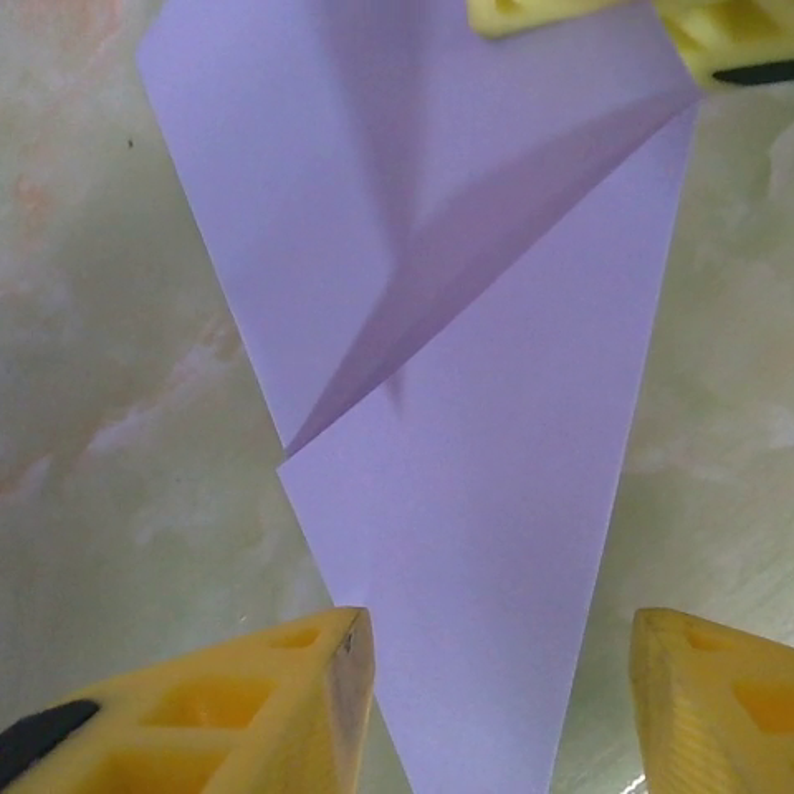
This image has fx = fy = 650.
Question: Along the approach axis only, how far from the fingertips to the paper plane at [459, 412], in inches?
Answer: 1.7 in

